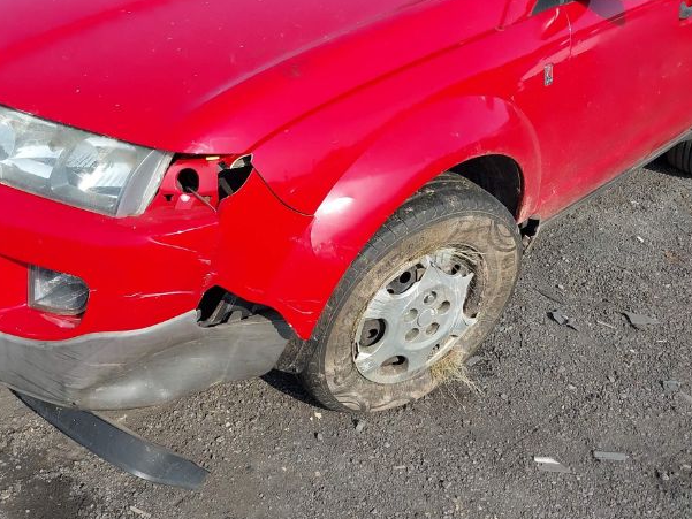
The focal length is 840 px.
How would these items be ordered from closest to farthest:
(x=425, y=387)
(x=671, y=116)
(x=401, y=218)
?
(x=401, y=218)
(x=425, y=387)
(x=671, y=116)

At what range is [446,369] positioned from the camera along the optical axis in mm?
2913

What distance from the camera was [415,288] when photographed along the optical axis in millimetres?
2579

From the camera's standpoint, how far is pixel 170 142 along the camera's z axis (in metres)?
1.88

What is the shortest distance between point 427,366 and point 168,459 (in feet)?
3.07

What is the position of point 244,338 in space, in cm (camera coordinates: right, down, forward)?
(-26, 21, 218)

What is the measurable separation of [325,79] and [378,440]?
1.21 m

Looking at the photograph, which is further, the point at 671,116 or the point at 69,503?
the point at 671,116

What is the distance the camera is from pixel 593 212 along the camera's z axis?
4.19 meters

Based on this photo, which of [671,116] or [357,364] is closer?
[357,364]

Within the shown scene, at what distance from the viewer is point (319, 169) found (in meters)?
2.04

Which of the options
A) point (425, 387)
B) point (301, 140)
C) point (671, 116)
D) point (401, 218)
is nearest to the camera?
point (301, 140)

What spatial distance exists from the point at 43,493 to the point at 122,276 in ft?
2.84

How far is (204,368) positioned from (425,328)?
0.82 meters

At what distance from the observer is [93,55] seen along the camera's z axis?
6.95ft

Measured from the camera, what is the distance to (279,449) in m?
2.63

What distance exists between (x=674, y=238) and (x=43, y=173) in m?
3.08

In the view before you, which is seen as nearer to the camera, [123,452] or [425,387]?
[123,452]

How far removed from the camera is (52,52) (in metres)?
2.13

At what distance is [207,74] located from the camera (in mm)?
2052

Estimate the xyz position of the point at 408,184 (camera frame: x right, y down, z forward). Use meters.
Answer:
(0.16, -0.20, 2.24)

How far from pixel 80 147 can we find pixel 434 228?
1.03m

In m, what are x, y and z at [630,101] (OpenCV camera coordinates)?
(1.03, -0.58, 3.10)
